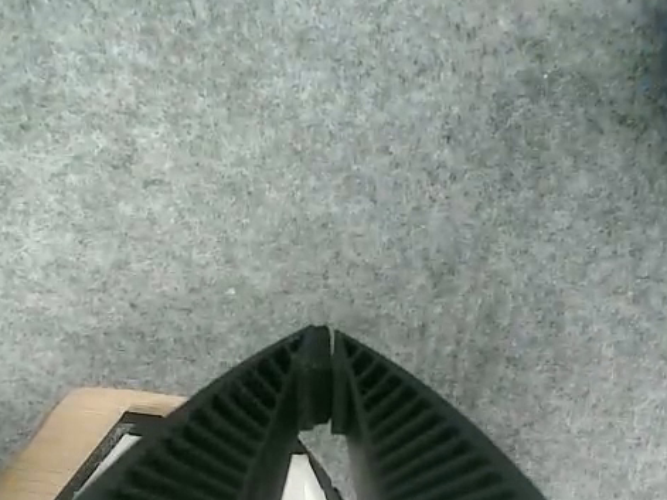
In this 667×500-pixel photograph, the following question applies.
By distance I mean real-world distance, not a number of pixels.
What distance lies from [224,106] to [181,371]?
90mm

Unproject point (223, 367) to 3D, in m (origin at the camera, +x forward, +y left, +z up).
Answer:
(0.220, 0.037, -0.040)

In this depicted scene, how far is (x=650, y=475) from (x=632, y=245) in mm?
89

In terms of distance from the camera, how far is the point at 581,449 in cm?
22.7

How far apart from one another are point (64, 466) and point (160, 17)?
0.518ft

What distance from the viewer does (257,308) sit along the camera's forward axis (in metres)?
0.21

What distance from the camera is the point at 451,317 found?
21.5 cm

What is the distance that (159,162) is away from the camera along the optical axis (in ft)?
0.66

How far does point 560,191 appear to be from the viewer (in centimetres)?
20.2

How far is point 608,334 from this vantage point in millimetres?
215

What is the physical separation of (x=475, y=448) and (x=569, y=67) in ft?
0.45

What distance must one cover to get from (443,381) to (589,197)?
80 mm

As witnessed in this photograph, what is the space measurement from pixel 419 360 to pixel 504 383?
31 mm

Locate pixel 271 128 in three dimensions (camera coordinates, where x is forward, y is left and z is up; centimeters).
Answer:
(19.8, 1.9, 3.8)

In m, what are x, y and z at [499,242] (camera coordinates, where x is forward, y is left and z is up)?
(0.207, -0.055, 0.002)

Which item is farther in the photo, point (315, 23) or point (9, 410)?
point (9, 410)

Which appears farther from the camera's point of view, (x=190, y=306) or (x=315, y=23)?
(x=190, y=306)

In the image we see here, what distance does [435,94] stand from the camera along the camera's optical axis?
19.4 centimetres

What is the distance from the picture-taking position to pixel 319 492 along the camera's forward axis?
0.751 ft

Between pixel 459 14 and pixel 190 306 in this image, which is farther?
pixel 190 306

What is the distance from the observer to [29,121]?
0.651ft
